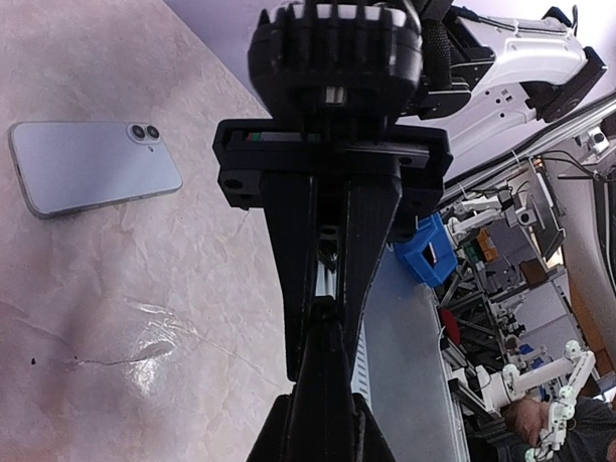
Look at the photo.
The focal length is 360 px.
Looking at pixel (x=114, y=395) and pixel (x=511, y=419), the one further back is pixel (x=511, y=419).
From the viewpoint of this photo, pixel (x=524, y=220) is 83.9 cm away.
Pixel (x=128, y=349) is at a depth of 19.0 cm.
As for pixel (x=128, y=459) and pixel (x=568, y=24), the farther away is pixel (x=568, y=24).
